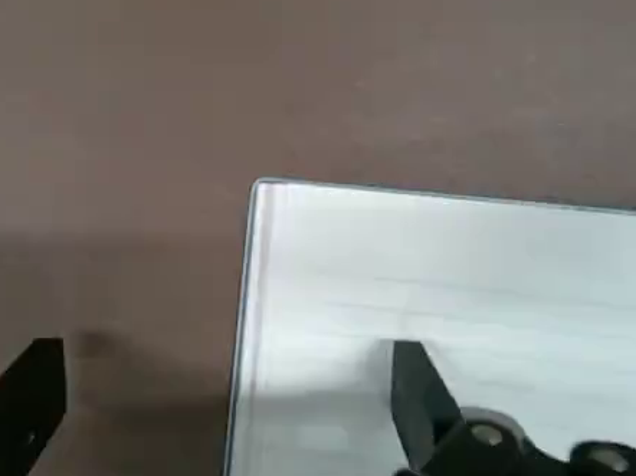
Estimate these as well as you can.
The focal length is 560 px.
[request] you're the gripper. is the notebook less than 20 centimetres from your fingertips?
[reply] Yes.
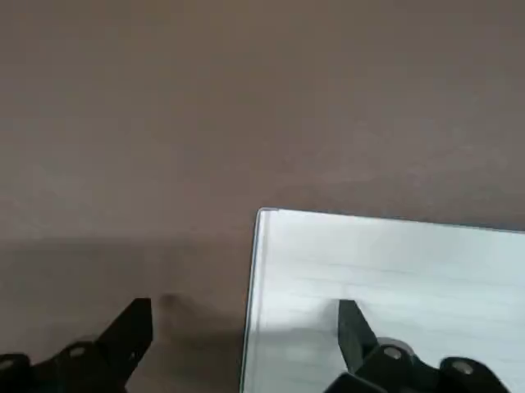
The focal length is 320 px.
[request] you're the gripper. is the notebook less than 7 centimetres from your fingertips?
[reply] No.
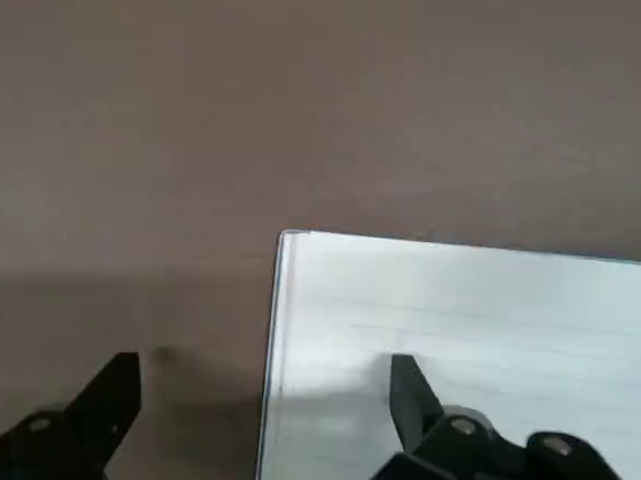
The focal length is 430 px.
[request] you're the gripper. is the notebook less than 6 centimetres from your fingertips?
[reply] No.
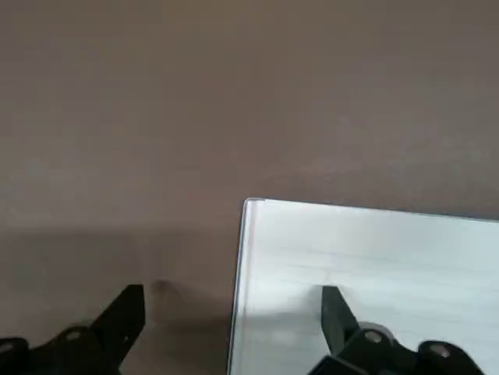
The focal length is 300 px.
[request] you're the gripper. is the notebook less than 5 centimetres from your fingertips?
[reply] No.
